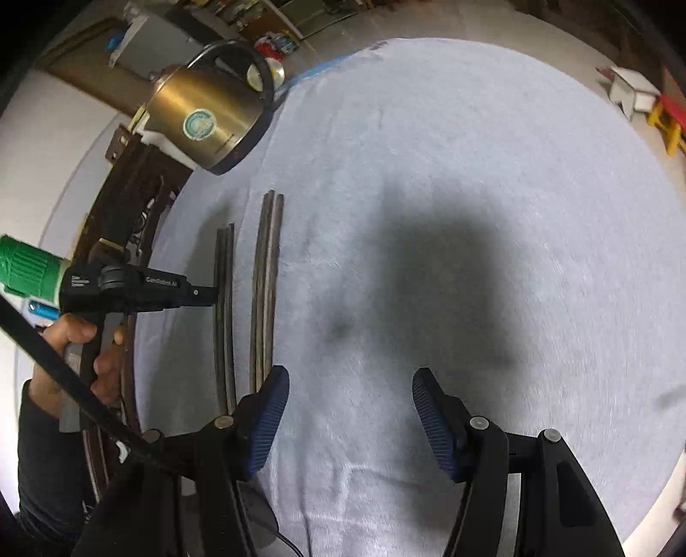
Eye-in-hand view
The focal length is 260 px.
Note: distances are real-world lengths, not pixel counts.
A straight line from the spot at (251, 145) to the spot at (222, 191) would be 4 in long.
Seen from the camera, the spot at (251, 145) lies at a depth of 14 in.
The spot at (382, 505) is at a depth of 6 in.
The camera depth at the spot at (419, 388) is 4 in.
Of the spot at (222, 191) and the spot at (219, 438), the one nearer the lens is the spot at (219, 438).
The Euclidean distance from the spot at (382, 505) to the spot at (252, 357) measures 7 in.
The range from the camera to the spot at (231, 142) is 13 in.
